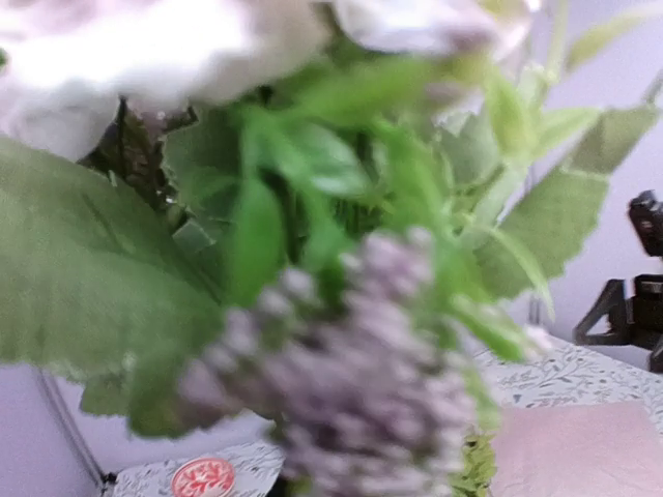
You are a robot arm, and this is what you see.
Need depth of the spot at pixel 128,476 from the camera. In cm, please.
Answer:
52.3 cm or so.
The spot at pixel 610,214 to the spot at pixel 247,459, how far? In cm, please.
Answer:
Around 94.6 cm.
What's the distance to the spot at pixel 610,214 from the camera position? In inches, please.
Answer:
25.1 in.
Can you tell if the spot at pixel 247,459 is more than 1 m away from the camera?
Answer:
no
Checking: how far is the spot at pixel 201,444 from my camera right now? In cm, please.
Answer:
Approximately 61.3 cm.
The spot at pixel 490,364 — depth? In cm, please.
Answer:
76.5 cm, roughly.
